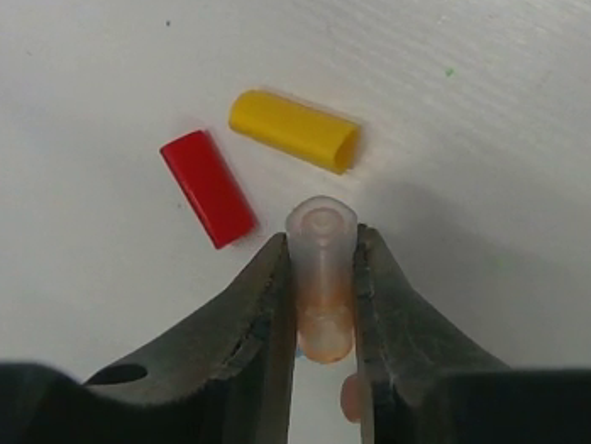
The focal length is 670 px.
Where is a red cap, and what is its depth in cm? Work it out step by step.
Pixel: (207, 185)
Edges: (181, 137), (238, 238)
Span in the image = √((238 − 181)² + (238 − 137)²) = 116 px
Real span ≈ 3.0 cm
Distance from the camera = focal length × real span / span in the image = 670 × 3.0 / 116 = 17.3 cm
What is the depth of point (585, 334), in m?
0.149
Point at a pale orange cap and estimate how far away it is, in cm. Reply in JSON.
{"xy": [322, 227], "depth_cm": 12.7}
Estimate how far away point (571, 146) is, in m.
0.143
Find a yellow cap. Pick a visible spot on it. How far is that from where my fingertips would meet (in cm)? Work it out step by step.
Where the fingertips would meet: pixel (326, 245), depth ≈ 14.9 cm
Yellow cap: pixel (293, 131), depth ≈ 16.0 cm
Forward = object depth − fingertip depth = 16.0 − 14.9 = 1.1 cm
Right of the fingertips ≈ -0.8 cm
Down from the fingertips ≈ -2.6 cm
Straight-line distance = √(forward² + right² + down²) = √(1.1² + (-0.8)² + (-2.6)²) = 2.9 cm
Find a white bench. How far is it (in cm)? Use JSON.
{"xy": [568, 2], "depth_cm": 13.8}
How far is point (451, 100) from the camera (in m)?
0.152
